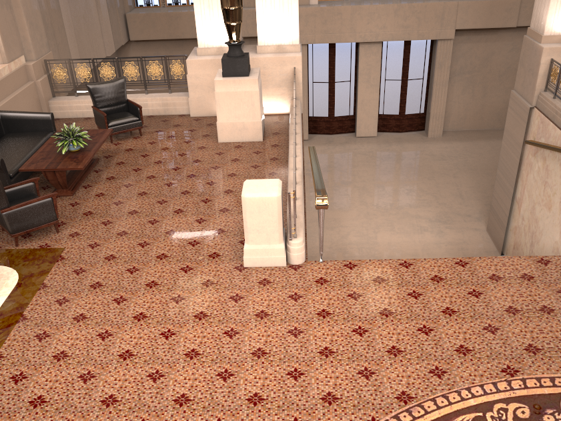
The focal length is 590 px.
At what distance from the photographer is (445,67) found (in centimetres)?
1686

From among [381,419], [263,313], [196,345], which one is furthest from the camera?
[263,313]

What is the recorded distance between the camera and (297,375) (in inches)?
181

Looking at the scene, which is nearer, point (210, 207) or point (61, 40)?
point (210, 207)

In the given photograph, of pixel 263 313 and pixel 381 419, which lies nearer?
pixel 381 419

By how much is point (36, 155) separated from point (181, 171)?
1.93 meters

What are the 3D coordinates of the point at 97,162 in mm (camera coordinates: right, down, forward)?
(-2717, -700, 8838)

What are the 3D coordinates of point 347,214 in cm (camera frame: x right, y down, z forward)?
(153, 10, 1357)

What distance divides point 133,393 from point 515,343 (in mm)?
3167

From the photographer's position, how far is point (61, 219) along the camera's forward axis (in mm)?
7237

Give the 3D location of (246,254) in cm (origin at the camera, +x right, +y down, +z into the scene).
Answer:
(-35, 45, 603)

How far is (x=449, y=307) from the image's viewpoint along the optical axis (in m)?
5.34

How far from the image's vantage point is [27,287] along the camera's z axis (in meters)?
5.90

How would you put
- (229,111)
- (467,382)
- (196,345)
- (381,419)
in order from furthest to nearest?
(229,111) > (196,345) > (467,382) > (381,419)

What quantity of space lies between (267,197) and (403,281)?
5.15 feet

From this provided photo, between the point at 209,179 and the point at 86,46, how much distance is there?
7.40 m

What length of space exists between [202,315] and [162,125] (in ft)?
18.4

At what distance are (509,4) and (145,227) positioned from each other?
513 inches

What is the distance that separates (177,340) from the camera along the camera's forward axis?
5046 millimetres

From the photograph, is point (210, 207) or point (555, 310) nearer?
point (555, 310)

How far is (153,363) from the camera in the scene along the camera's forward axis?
4.78 meters

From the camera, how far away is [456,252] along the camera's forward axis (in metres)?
11.9

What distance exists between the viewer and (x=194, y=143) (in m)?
9.44
